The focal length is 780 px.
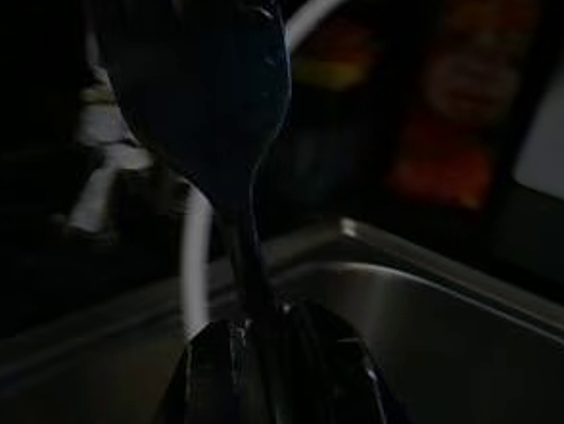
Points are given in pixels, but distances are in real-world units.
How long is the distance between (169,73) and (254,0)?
0.053ft

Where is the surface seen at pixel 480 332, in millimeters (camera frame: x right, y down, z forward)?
(159, 97, 648)

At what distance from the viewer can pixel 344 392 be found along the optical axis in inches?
3.42

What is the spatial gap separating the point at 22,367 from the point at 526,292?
0.407 meters

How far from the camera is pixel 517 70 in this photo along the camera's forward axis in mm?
713

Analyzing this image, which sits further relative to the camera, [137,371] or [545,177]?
[545,177]

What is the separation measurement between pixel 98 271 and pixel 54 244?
1.44 inches

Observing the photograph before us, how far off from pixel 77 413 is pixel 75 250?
0.111 m

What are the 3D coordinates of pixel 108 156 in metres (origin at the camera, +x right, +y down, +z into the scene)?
(-0.113, -0.036, 0.492)

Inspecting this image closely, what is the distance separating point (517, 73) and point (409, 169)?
12.8cm

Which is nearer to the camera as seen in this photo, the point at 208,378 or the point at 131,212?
the point at 208,378

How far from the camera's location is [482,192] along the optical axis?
75.2 centimetres

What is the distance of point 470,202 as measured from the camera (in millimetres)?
749

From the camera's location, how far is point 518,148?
0.873m

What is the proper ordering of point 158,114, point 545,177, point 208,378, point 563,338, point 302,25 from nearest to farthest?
point 208,378 → point 158,114 → point 302,25 → point 563,338 → point 545,177

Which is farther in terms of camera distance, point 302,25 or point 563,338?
point 563,338

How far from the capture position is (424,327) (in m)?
0.668

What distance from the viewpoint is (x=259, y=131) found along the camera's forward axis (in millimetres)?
114

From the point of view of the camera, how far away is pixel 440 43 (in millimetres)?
705

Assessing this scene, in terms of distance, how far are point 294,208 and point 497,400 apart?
229mm

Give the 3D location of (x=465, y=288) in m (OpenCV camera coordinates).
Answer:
(0.150, 0.063, 0.662)

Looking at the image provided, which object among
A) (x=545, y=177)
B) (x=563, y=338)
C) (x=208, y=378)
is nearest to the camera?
(x=208, y=378)

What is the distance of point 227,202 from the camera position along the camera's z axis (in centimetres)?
11.4
